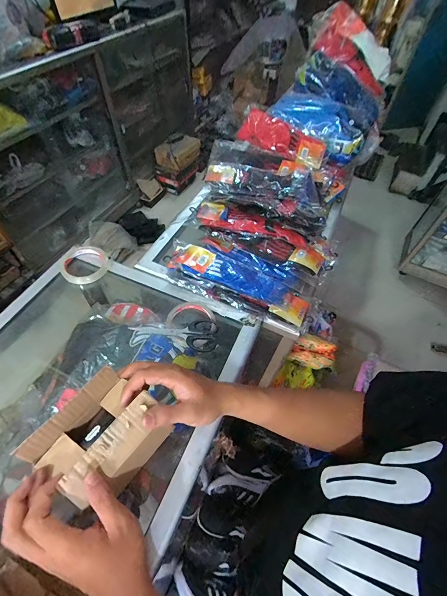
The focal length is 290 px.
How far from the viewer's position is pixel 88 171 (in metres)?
1.85

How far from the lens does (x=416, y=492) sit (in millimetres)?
237

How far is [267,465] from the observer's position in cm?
102.1

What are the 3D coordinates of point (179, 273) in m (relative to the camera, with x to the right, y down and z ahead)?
(-0.087, -0.049, 0.578)

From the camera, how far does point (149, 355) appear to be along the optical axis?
574 mm

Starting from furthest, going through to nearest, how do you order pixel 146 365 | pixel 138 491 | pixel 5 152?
pixel 5 152
pixel 138 491
pixel 146 365

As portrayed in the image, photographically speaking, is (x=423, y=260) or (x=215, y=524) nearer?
(x=215, y=524)

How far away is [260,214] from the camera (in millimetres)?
656

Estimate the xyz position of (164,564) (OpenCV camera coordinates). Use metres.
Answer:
(-0.179, 0.810, 0.887)

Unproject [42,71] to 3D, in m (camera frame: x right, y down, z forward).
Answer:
(-0.857, -1.076, 1.384)

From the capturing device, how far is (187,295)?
22.63 inches

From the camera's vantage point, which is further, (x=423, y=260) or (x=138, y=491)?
(x=423, y=260)

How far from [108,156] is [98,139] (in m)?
0.12

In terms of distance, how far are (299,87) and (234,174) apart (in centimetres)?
40.5

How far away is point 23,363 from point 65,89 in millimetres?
1894

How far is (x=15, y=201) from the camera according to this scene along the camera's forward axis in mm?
1499

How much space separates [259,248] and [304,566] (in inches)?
19.71

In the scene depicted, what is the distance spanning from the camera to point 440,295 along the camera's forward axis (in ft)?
6.12

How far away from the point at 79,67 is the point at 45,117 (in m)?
0.30

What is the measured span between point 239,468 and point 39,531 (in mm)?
880

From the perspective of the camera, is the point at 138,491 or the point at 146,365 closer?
the point at 146,365

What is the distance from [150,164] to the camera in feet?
7.55

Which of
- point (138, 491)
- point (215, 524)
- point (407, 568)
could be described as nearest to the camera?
point (407, 568)
